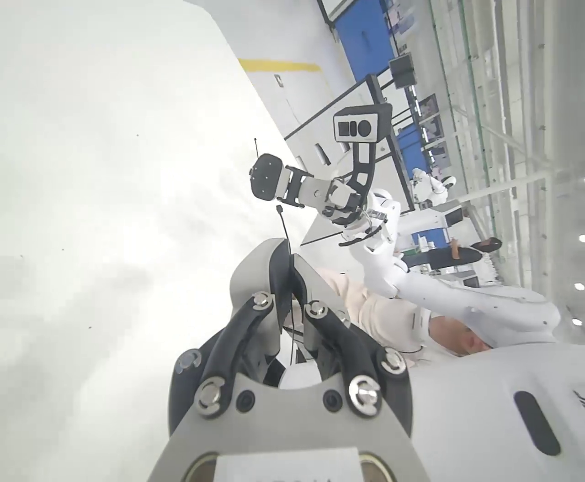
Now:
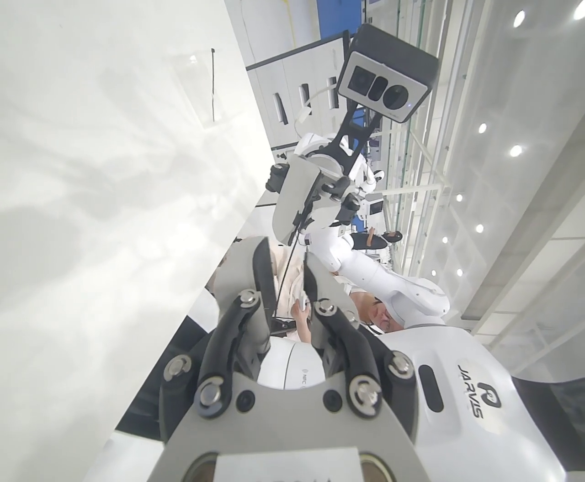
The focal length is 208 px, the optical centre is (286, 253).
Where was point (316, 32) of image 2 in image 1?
[351, 78]
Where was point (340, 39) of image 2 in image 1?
[364, 83]
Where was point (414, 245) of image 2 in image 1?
[529, 253]
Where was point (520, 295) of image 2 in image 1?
out of view
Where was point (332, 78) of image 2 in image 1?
hidden
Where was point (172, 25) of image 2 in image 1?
[225, 133]
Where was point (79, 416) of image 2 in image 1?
hidden
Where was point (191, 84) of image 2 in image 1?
[243, 165]
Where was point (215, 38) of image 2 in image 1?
[254, 127]
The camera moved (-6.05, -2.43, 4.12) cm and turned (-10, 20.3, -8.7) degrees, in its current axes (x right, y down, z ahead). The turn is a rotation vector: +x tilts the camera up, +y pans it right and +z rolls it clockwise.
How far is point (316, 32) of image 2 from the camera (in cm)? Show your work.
Same point in image 1: (351, 78)
Lens distortion: too large to triangulate
Depth ≈ 322.7 cm
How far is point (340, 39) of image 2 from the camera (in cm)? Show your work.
Same point in image 1: (364, 83)
Lens distortion: too large to triangulate
Depth ≈ 80.9 cm
